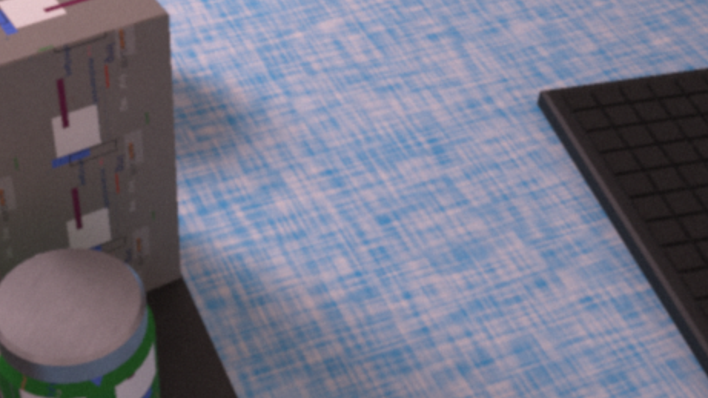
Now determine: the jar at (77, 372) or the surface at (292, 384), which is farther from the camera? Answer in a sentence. In terms of distance to the camera, between the jar at (77, 372) and the surface at (292, 384) the larger belongs to the surface at (292, 384).
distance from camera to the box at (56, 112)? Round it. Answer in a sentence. The depth of the box at (56, 112) is 19 in.
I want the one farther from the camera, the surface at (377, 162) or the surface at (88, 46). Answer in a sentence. In terms of distance to the camera, between the surface at (377, 162) and the surface at (88, 46) the larger belongs to the surface at (377, 162).
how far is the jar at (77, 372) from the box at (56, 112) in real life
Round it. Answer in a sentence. From the box at (56, 112) to the jar at (77, 372) it is 4 in.
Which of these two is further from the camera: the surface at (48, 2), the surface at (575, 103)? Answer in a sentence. Of the pair the surface at (48, 2) and the surface at (575, 103), the one farther out is the surface at (575, 103).
